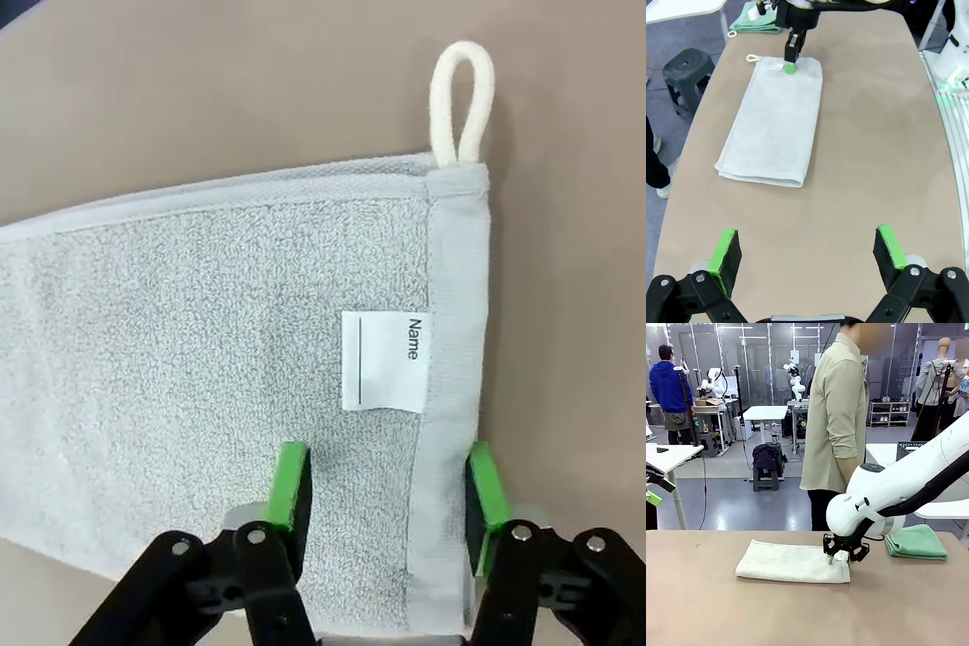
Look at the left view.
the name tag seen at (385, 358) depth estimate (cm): 14.7
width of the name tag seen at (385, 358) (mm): 26
